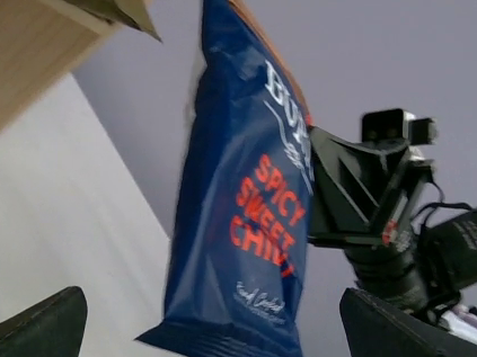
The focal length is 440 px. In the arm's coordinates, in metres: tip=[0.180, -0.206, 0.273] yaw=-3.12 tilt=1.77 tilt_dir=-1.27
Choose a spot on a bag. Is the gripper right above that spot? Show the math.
Bag: pixel (236, 274)
Where the gripper would land: (188, 317)
Gap right in the image: about 0.011 m
Gap up in the image: about 0.028 m
Image right, in the arm's axes = (cos(yaw), sin(yaw)) = (cos(-3.12), sin(-3.12)) = (-1.000, -0.022)
Image up, in the arm's axes = (-sin(yaw), cos(yaw)) = (0.022, -1.000)
Move = gap right * image right + gap up * image up = 0.011 * (-1.000, -0.022) + 0.028 * (0.022, -1.000) = (-0.010, -0.028) m
New position = tip + move = (0.180, -0.206) + (-0.010, -0.028) = (0.170, -0.234) m
Distance to move = sqrt((-0.010)^2 + (-0.028)^2) = 0.030 m
Lined up (within 0.02 m)? 0.030 >= 0.02, so no
